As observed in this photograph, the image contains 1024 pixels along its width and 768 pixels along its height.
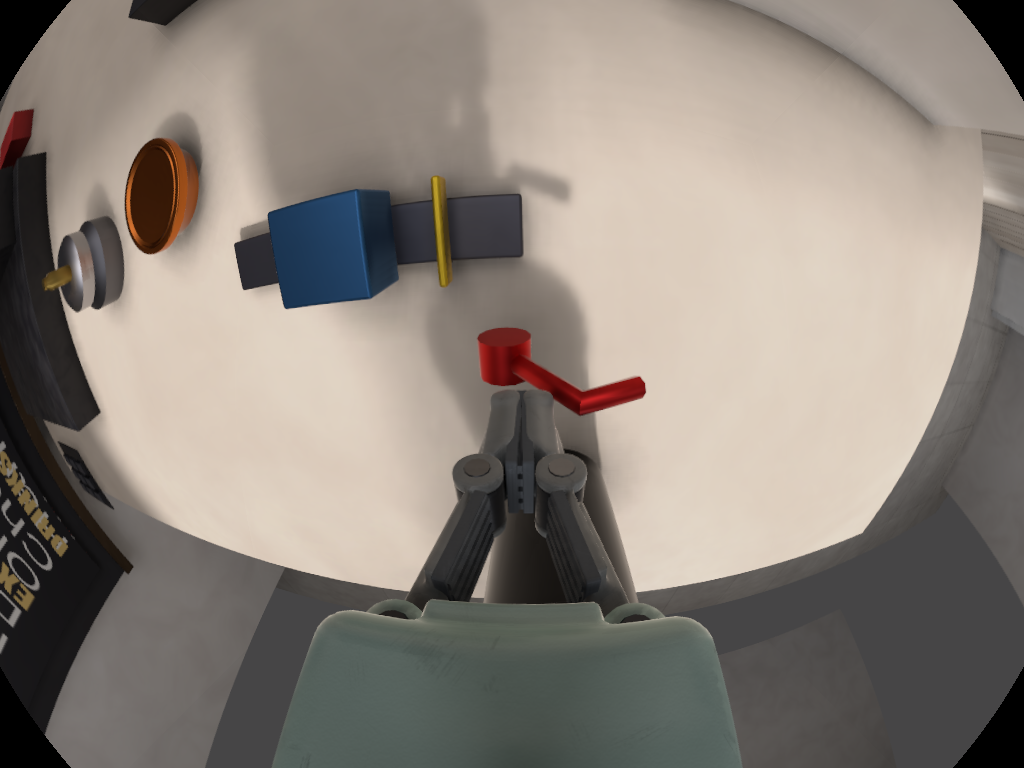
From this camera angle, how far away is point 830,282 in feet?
0.60

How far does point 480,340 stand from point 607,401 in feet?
0.22

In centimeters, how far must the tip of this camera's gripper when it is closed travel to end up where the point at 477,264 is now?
11.3

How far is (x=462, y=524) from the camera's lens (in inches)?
3.24

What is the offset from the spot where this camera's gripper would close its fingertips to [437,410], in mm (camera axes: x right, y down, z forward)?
(-57, 0, 115)

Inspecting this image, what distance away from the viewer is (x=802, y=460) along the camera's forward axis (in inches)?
10.53

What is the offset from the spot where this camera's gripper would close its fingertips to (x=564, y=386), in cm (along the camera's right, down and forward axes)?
(1.6, -1.8, 0.0)

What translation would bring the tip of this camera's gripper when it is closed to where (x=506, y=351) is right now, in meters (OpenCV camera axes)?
(-0.006, -0.034, 0.023)

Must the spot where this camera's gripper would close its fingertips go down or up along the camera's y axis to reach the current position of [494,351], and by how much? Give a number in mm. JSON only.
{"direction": "up", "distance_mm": 34}

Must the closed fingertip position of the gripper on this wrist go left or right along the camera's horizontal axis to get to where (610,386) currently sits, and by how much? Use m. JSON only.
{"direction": "right", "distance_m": 0.034}

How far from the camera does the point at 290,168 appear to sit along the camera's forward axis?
16.6cm

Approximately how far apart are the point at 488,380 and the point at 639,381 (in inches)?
2.77

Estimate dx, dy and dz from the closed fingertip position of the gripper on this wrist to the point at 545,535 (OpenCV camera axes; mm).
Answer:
(7, 29, -30)

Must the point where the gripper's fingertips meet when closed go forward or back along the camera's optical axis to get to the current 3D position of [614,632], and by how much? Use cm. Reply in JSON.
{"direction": "back", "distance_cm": 9.0}

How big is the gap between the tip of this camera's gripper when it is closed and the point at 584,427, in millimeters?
128

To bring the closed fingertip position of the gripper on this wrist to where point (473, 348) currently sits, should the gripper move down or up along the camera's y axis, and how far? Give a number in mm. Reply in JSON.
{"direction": "up", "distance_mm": 42}

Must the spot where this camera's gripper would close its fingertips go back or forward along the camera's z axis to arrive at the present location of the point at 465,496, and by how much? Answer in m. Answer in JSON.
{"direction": "back", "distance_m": 0.044}

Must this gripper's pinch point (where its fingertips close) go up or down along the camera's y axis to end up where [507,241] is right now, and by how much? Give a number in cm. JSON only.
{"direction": "up", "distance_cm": 9.7}

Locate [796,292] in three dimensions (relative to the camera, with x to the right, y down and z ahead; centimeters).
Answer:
(20.7, -6.7, 19.2)
